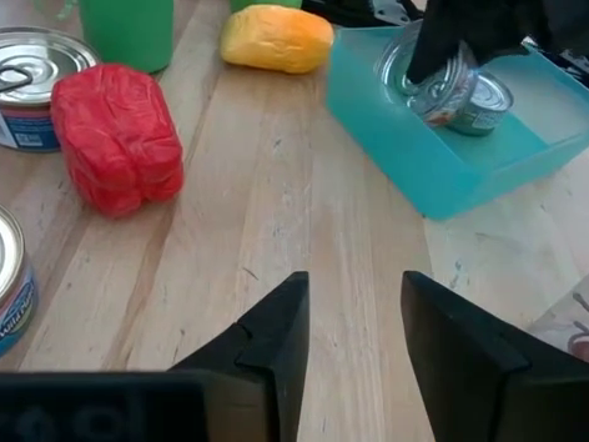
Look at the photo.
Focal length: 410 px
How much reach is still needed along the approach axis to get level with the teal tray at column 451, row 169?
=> ~0.188 m
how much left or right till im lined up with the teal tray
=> 0.086 m right
